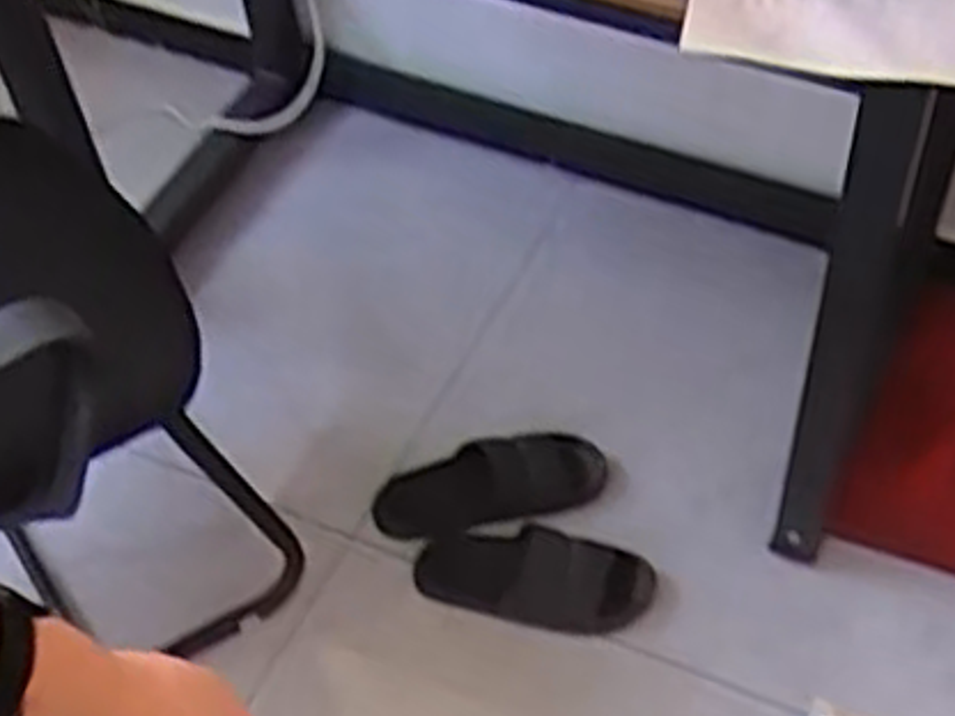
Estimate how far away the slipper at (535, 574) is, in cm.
154.0
